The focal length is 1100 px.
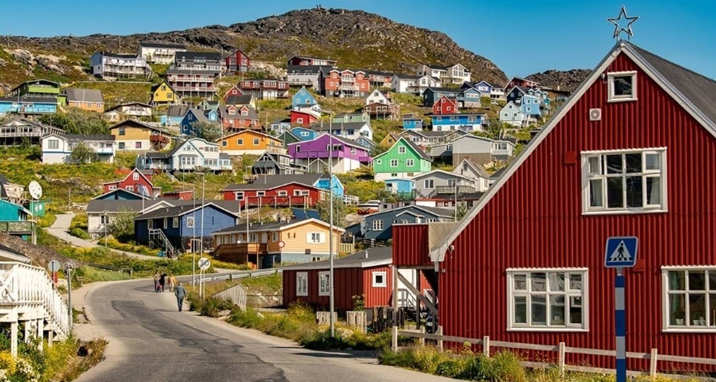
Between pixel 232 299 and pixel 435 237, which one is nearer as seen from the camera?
pixel 435 237

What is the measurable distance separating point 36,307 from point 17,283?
277 cm

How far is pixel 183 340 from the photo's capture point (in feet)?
136

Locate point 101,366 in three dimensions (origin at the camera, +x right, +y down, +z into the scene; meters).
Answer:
(-7.43, 5.07, 31.80)

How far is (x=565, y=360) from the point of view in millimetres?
29891

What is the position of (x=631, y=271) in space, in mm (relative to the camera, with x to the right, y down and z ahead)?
(7478, 2197, 30000)

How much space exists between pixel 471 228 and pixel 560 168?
3205 mm

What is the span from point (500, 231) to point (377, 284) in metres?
25.0

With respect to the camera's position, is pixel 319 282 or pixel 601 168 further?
pixel 319 282

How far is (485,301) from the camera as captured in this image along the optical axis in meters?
31.9

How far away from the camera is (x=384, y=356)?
31.3 metres

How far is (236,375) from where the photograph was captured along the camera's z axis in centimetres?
2767

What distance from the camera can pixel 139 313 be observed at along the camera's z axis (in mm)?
55438

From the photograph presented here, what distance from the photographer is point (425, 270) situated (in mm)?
42406

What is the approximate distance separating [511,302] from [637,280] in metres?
3.66

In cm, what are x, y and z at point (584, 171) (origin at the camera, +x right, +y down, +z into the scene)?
(637, -56, 3088)

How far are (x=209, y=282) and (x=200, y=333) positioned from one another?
2868 cm

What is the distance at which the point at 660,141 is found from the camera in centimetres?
3003

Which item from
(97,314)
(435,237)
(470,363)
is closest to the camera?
(470,363)

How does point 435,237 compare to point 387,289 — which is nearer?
point 435,237

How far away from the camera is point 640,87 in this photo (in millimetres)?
30266

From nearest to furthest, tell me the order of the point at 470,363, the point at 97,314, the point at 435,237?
the point at 470,363 < the point at 435,237 < the point at 97,314

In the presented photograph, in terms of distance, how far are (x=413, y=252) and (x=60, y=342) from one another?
40.4ft
